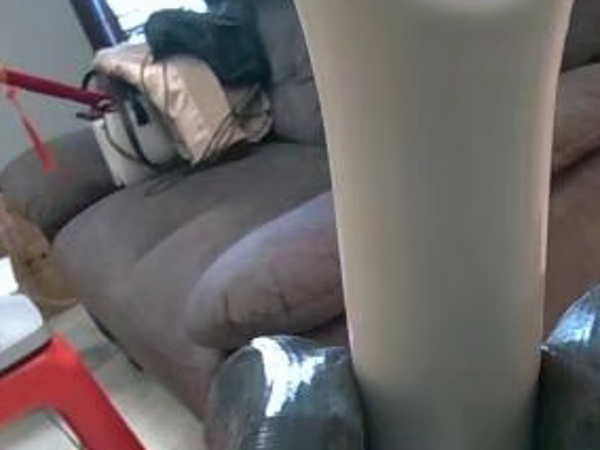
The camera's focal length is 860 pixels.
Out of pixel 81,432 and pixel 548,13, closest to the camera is pixel 548,13.
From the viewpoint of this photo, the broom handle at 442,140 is 73 millimeters away.
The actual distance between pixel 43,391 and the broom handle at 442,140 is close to 1248 millimeters.
